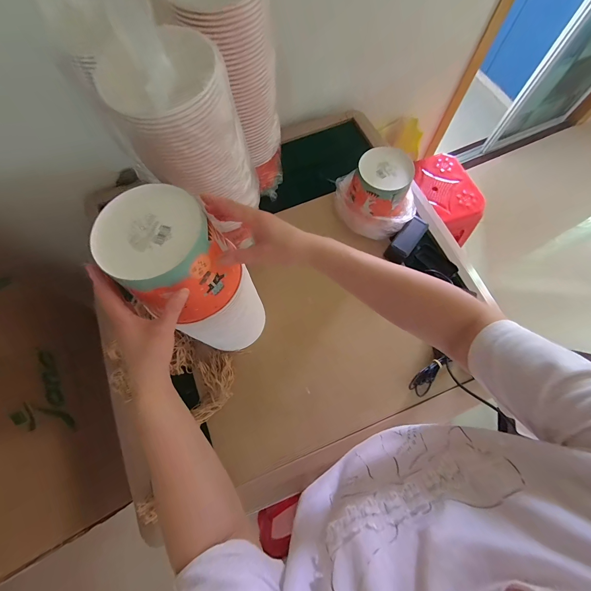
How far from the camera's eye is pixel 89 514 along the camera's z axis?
26.25 inches

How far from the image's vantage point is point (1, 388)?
1.860 ft

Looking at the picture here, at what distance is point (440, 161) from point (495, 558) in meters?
1.190

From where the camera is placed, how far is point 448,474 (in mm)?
288

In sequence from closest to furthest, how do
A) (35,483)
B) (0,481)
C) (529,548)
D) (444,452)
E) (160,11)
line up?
(529,548) → (444,452) → (160,11) → (0,481) → (35,483)

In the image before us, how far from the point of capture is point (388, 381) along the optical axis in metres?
0.631

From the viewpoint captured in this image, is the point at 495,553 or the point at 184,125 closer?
the point at 495,553

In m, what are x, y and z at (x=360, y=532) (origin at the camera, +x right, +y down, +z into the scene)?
(0.061, 0.220, 0.262)

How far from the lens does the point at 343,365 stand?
65.5 centimetres

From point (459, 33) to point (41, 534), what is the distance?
182.3cm

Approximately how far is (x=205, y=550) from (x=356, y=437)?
1.303 feet

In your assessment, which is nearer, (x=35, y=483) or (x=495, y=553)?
(x=495, y=553)

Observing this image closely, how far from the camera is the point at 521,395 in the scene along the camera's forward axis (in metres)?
0.258

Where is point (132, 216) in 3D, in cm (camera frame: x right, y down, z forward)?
(-19.5, -9.4, 33.7)

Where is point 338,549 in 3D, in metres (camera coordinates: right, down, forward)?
(0.040, 0.236, 0.262)

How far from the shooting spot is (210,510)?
302mm

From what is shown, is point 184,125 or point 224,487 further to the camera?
point 184,125

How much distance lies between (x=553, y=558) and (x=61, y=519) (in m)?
0.822

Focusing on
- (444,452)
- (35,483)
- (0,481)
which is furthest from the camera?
(35,483)

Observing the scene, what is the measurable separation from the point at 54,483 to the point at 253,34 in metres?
0.972

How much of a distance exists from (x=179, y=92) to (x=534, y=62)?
8.721 feet

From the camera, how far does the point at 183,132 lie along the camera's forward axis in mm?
382

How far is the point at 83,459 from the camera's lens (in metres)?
0.723
